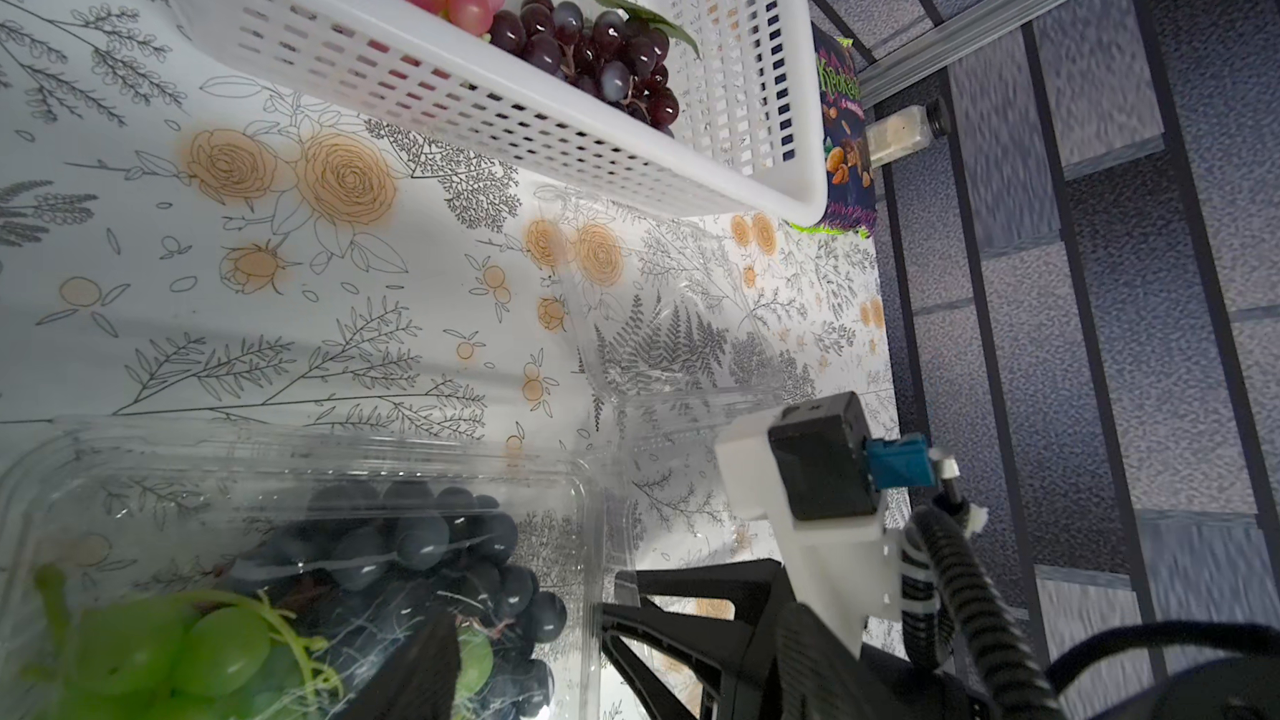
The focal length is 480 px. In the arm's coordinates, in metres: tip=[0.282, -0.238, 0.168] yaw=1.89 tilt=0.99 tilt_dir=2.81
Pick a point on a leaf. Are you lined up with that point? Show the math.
Leaf: at (230, 84)
Spot straight below the gripper: (425, 570)
Offset right in the picture ≈ -0.075 m
Offset up in the picture ≈ 0.172 m
Picture right, in the arm's axes = (cos(yaw), sin(yaw)) = (cos(1.89), sin(1.89)) = (-0.314, 0.949)
Picture up, in the arm's axes = (-sin(yaw), cos(yaw)) = (-0.949, -0.314)
Move = offset right × picture right + offset up × picture up = -0.075 × (-0.314, 0.949) + 0.172 × (-0.949, -0.314) = (-0.140, -0.125) m
Goal = tip + move = (0.282, -0.238) + (-0.140, -0.125) = (0.142, -0.363) m
Distance to move = √((-0.140)² + (-0.125)²) = 0.188 m
Lined up (within 0.02 m)? 0.188 ≥ 0.02, so no
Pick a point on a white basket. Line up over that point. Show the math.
White basket: at (741, 112)
Spot straight below the gripper: (425, 570)
Offset right in the picture ≈ 0.192 m
Offset up in the picture ≈ 0.265 m
Picture right, in the arm's axes = (cos(yaw), sin(yaw)) = (cos(1.89), sin(1.89)) = (-0.314, 0.949)
Picture up, in the arm's axes = (-sin(yaw), cos(yaw)) = (-0.949, -0.314)
Move = offset right × picture right + offset up × picture up = 0.192 × (-0.314, 0.949) + 0.265 × (-0.949, -0.314) = (-0.312, 0.099) m
Goal = tip + move = (0.282, -0.238) + (-0.312, 0.099) = (-0.030, -0.139) m
Distance to move = √((-0.312)² + 0.099²) = 0.327 m
Already lined up (within 0.02 m)? 0.327 ≥ 0.02, so no
